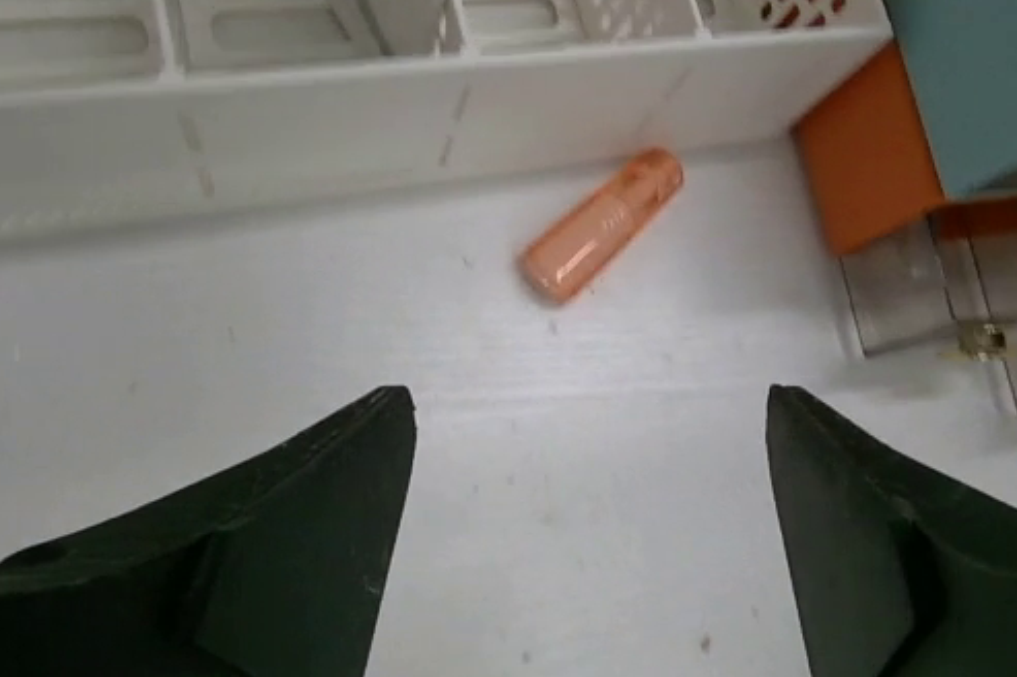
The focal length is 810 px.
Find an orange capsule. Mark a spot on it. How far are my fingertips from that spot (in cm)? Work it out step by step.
Where the fingertips would meet: at (584, 403), depth ~ 14.9 cm
Orange capsule: at (605, 221), depth ~ 32.4 cm
Forward = object depth - fingertip depth = 32.4 - 14.9 = 17.5 cm
Right of the fingertips ~ 0.2 cm
Down from the fingertips ~ -5.4 cm
Straight-line distance = sqrt(forward**2 + right**2 + down**2) = sqrt(17.5**2 + 0.2**2 + (-5.4)**2) = 18.3 cm
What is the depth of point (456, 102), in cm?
25.9
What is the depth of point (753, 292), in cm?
35.5
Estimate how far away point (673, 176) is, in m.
0.343
